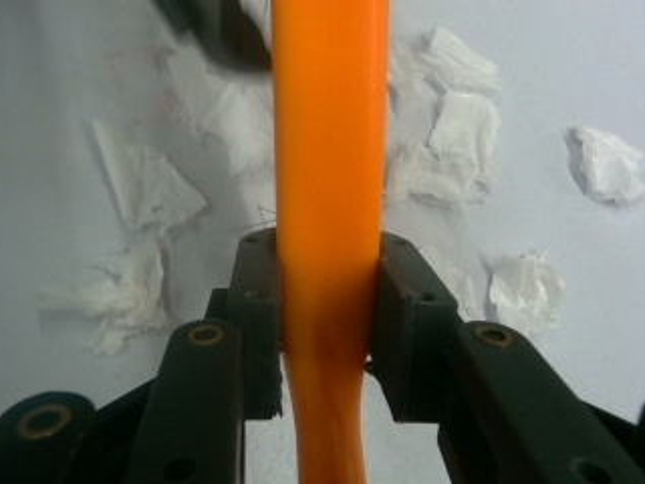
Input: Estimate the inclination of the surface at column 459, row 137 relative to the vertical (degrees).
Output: 89
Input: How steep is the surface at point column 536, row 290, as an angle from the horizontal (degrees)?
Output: 4
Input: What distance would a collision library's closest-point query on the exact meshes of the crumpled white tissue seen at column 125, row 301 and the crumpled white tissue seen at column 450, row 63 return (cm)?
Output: 18.2
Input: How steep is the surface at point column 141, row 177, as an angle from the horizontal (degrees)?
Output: 1
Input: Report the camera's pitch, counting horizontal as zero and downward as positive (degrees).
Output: 67
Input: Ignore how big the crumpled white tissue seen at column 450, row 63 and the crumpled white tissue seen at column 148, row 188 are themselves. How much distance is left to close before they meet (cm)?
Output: 15.2
